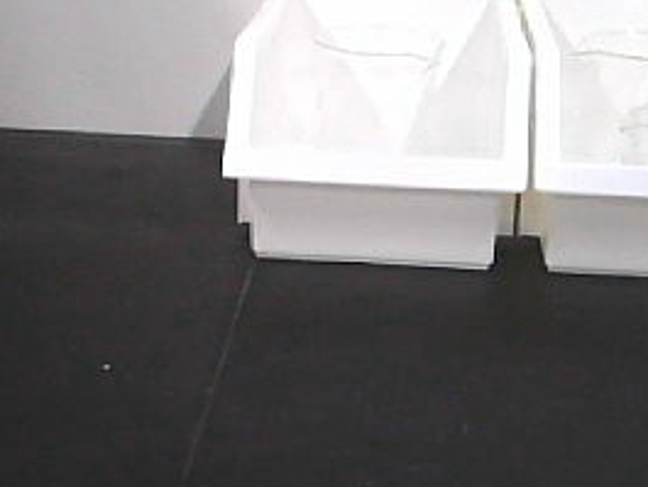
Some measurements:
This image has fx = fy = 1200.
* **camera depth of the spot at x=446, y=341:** 566 mm
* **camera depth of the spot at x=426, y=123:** 794 mm
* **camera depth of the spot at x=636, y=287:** 627 mm
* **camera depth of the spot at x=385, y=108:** 800 mm
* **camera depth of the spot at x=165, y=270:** 633 mm
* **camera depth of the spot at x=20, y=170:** 772 mm
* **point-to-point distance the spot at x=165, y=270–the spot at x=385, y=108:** 231 mm
